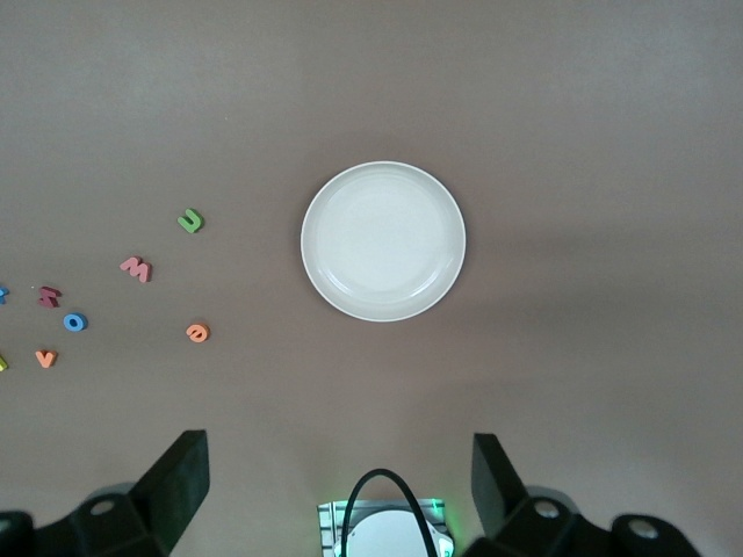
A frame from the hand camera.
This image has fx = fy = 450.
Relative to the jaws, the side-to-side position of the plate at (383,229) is 0.03 metres right.
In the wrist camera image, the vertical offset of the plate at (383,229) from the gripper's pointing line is 0.08 metres up.
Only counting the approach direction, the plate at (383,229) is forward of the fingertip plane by 0.40 metres.
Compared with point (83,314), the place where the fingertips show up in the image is lower.
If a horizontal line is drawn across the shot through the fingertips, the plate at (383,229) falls above it.
